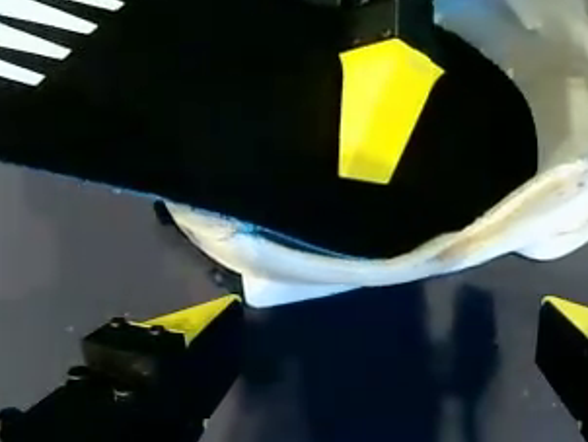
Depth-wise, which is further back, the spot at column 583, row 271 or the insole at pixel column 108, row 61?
The spot at column 583, row 271 lies farther out.
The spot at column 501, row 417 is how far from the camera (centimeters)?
I'd estimate 18 centimetres.
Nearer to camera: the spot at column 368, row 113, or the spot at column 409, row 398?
Pretty sure it's the spot at column 368, row 113.
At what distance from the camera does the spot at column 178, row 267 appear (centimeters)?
Somewhere near 22 centimetres.
